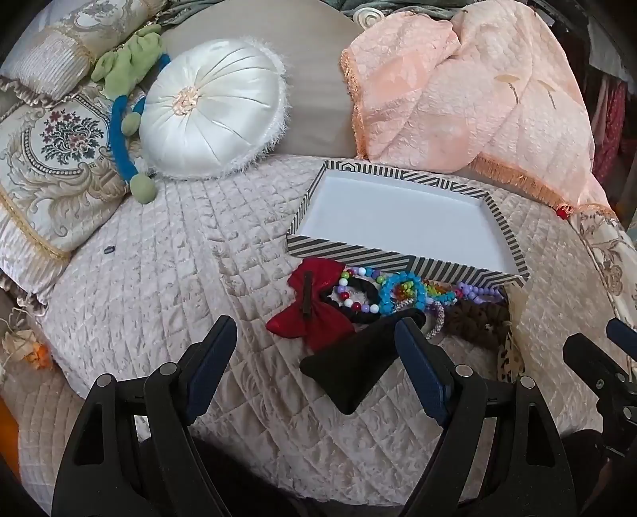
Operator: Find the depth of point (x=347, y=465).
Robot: 152 millimetres
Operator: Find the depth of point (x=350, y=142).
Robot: 549 millimetres
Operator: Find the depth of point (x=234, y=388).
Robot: 197 millimetres
